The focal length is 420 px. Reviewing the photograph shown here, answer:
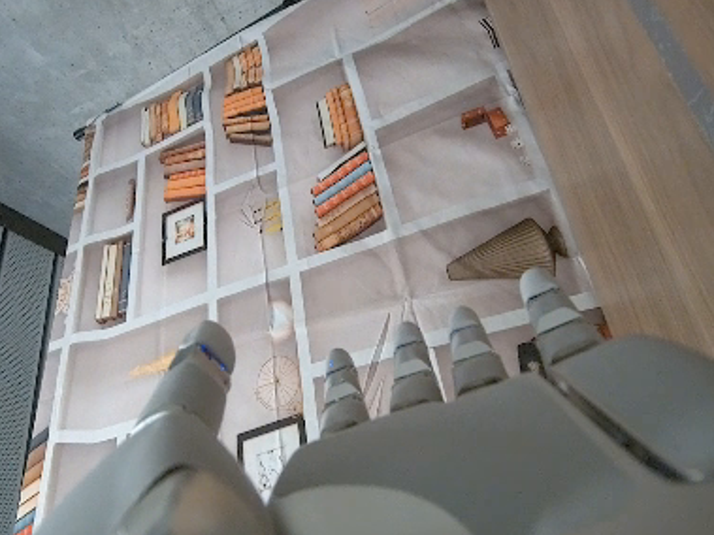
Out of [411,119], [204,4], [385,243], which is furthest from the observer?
[204,4]

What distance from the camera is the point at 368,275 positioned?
57.4cm

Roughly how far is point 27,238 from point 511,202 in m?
1.598

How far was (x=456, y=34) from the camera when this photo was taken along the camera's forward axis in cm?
71.0

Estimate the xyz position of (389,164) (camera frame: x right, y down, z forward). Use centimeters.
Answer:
(4.4, -13.9, 64.4)

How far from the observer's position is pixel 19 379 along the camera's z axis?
3.998 feet

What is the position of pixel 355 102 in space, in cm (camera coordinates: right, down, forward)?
(-0.7, -24.9, 71.9)

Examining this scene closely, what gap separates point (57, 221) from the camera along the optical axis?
146.9 cm

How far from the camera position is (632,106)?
34.0cm

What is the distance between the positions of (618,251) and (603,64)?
0.486 feet

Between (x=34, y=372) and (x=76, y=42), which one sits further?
(x=34, y=372)

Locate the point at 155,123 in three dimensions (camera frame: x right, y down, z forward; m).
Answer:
(-0.441, -0.286, 0.894)

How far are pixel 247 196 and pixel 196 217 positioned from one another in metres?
0.104

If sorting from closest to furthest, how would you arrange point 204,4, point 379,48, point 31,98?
1. point 379,48
2. point 204,4
3. point 31,98

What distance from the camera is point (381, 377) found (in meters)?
0.507

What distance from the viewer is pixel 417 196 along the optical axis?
605 millimetres

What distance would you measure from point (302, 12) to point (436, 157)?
18.36 inches

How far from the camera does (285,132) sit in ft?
2.443

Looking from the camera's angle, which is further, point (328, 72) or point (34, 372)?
point (34, 372)

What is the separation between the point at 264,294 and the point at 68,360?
0.384m

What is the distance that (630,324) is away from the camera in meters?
0.421

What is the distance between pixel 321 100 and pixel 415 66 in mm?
163

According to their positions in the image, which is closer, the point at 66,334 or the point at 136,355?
the point at 136,355
